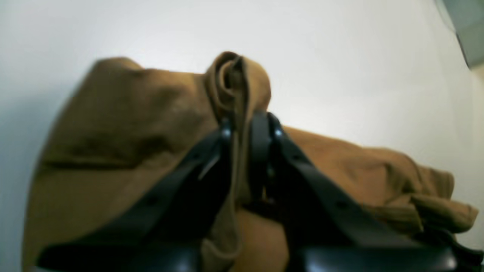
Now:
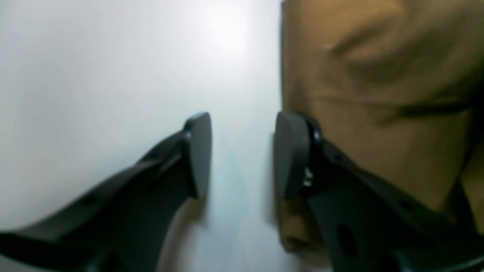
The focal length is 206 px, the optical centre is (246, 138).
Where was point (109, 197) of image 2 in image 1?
on the gripper
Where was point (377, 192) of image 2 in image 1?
on the gripper
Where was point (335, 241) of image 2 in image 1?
on the gripper
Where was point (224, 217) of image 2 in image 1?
out of view
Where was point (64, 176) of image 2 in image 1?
out of view
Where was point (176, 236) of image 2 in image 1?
out of view
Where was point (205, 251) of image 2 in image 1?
out of view
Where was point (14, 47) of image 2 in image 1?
out of view
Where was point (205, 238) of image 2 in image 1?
out of view
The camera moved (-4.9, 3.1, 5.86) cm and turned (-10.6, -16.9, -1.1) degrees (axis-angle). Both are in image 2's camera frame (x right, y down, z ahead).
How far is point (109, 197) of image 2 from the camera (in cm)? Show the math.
Same point in image 1: it moves with the camera, so can't triangulate
Depth by eye ≈ 5.6 cm
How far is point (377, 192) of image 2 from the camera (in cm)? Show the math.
Same point in image 1: it moves with the camera, so can't triangulate
Depth by eye ≈ 5.9 cm
